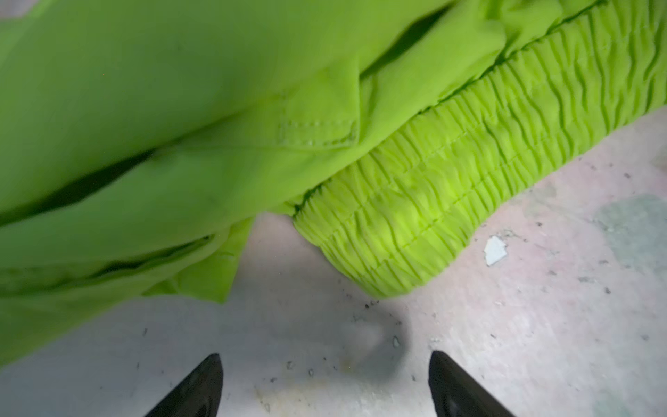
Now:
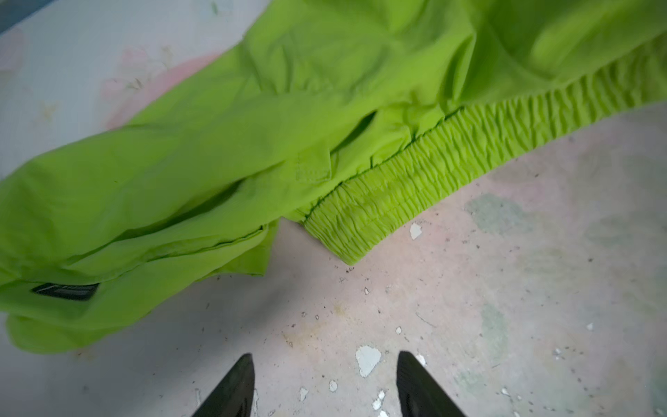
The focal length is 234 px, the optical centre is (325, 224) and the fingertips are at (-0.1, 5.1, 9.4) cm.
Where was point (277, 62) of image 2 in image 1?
out of view
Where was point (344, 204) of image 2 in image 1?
[372, 189]
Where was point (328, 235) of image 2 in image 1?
[337, 246]
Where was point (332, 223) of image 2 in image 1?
[345, 227]
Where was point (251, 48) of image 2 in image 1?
out of view
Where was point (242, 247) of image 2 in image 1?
[164, 271]
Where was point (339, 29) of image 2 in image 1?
out of view
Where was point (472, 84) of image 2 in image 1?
out of view
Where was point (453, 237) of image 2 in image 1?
[563, 268]
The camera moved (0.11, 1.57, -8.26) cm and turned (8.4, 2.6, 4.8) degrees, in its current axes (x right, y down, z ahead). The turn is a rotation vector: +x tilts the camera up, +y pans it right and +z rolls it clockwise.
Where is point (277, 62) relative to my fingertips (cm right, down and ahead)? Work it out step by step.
Match in image 1: out of view, so can't triangulate
Estimated depth ≈ 18.5 cm
Right of the camera ≈ -3.8 cm
Down from the camera ≈ -12.0 cm
Offset = (right, down, depth) - fingertips = (-3.8, -12.0, 18.5) - (-0.1, 5.1, 9.4) = (-3.7, -17.1, 9.1) cm
Between the fingers? no
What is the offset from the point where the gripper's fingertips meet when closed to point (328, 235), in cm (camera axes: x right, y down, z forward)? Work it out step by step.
Match in image 1: (337, 246)
Lens distortion: small
Without the rotation = (337, 246) rotated by (-8.4, -2.6, -4.8) degrees = (330, 281)
Disparity in y = 281 - 235 = 46 px
Pixels from centre = 281 - 224 = 57 px
Depth = (focal length · move down - pixels from centre · move ahead) / disparity = (234 · 1.57 - 57 · (-8.26)) / 46 = (367.38 - (-470.82)) / 46 = 838.2 / 46 = 18.2 cm
Right of the camera = (x - centre x) · depth / focal length = (328 - 325) · 18.2 / 234 = 0.2 cm
Down from the camera = (y - centre y) · depth / focal length = (235 - 224) · 18.2 / 234 = 0.9 cm
Offset = (right, down, depth) - fingertips = (0.2, 0.9, 18.2) - (-0.1, 5.1, 9.4) = (0.3, -4.2, 8.8) cm
Between the fingers? no
